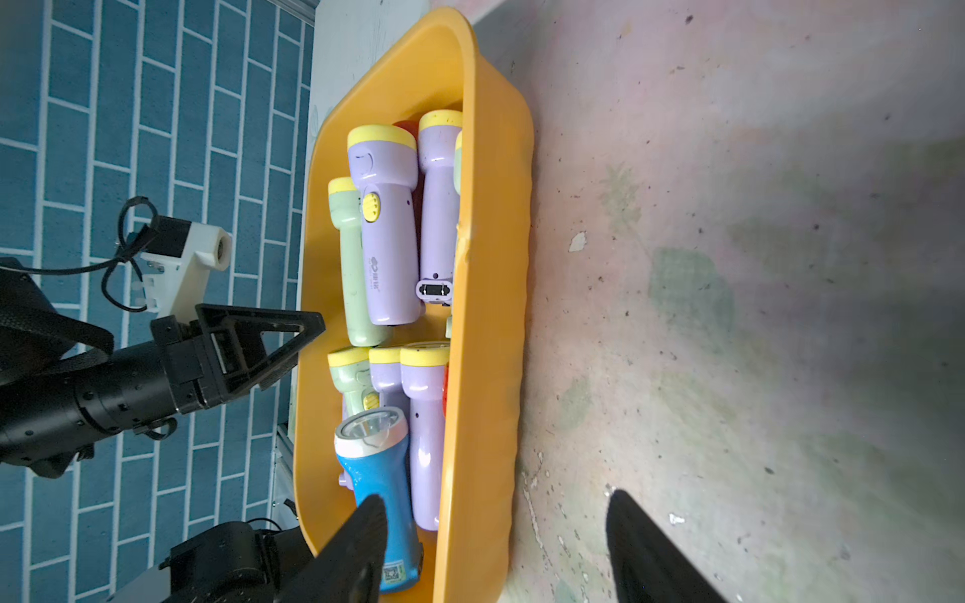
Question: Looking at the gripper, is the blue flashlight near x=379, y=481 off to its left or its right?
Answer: left

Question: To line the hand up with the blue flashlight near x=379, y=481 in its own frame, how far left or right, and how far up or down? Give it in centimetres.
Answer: left: 7 / down: 10

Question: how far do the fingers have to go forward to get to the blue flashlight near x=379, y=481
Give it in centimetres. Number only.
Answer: 9

